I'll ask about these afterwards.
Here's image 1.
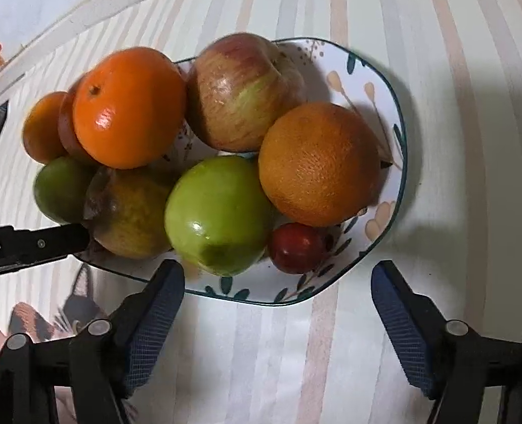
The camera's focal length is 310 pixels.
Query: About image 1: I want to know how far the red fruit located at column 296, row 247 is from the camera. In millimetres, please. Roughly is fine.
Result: Around 140 mm.
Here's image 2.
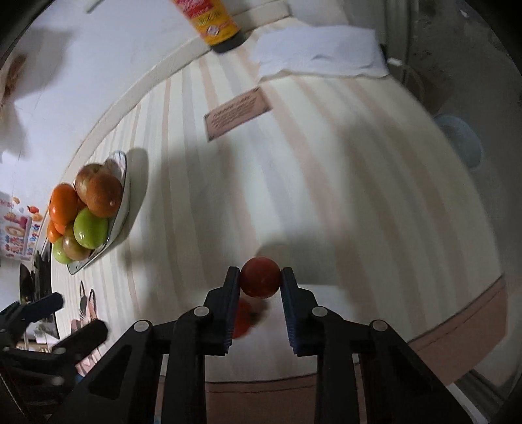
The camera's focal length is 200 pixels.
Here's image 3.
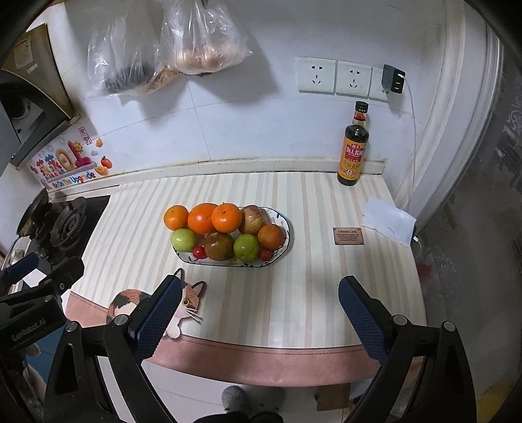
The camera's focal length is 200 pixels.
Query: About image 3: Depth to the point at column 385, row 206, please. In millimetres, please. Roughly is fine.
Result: Around 455 mm.
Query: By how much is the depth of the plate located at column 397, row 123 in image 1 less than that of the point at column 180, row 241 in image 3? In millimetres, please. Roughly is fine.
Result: 281 mm.
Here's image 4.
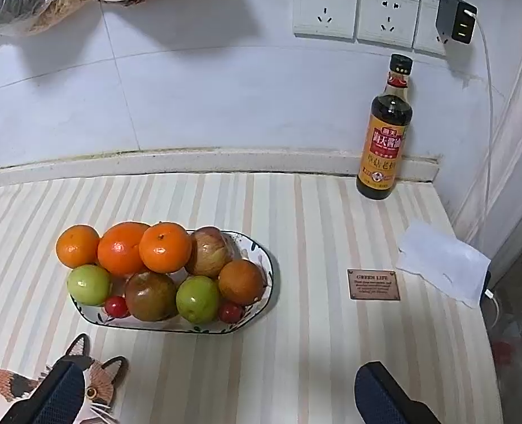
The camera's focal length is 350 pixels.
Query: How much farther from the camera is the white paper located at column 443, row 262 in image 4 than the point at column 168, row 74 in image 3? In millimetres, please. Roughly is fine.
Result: 135 mm.
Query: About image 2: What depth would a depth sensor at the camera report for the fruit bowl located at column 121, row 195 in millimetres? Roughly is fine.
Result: Around 191 mm.
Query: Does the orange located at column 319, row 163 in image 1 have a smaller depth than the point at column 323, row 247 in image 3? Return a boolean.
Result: True
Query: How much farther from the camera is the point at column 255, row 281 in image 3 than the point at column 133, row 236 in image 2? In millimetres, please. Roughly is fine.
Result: 198 mm.
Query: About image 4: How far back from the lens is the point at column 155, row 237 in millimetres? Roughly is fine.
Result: Around 389 mm.
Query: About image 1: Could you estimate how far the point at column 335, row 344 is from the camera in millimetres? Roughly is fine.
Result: Around 156 mm.
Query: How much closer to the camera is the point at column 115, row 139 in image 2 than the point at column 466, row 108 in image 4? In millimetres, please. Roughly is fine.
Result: 200 mm.
